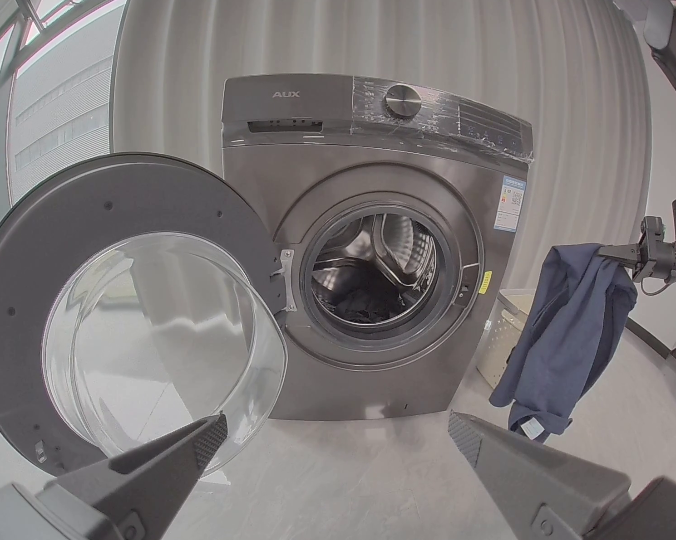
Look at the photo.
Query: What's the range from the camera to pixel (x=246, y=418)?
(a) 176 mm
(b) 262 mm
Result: (b)
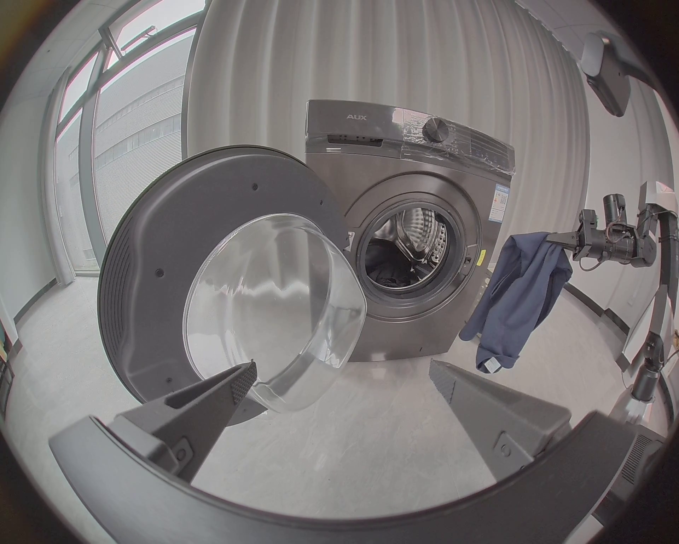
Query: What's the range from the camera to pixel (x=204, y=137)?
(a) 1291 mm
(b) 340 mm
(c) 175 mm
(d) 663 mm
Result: (d)
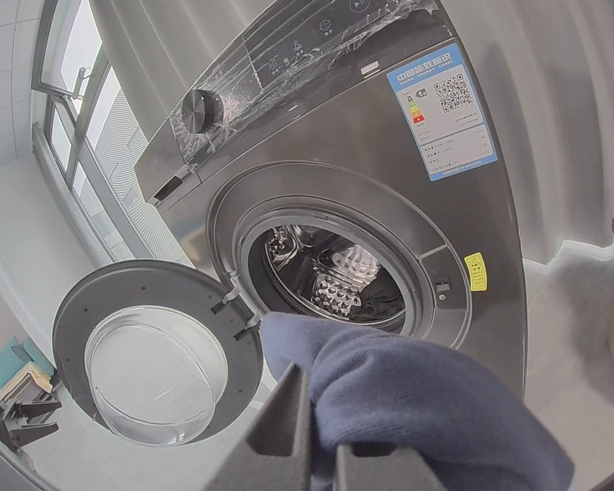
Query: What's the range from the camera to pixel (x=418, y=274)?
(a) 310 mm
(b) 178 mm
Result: (a)
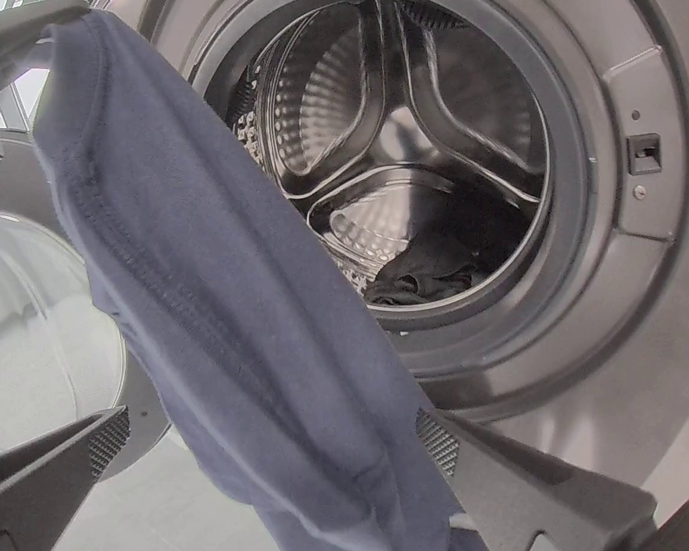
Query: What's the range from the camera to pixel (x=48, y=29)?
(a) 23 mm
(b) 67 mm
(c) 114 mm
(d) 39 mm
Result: (b)
